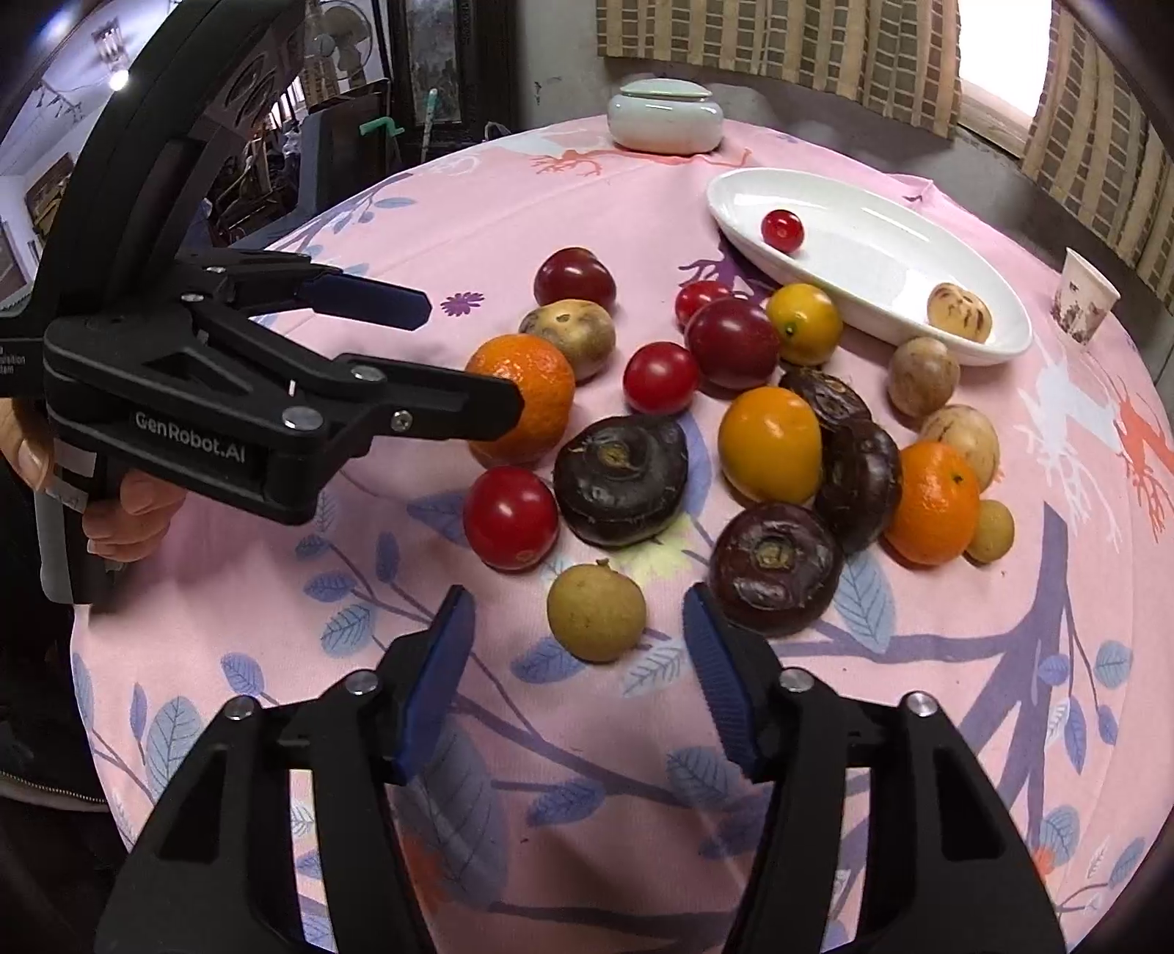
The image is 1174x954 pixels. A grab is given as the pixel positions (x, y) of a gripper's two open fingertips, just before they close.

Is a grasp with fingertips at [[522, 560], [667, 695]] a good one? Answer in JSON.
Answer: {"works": false, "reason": "blocked"}

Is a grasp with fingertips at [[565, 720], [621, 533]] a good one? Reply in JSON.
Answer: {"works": false, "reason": "blocked"}

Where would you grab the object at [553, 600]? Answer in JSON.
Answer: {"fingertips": [[514, 621], [682, 616]]}

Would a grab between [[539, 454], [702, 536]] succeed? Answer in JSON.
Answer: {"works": true}

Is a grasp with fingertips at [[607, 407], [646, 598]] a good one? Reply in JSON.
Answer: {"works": false, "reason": "blocked"}

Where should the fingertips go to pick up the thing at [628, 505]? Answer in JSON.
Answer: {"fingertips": [[451, 525], [707, 504]]}

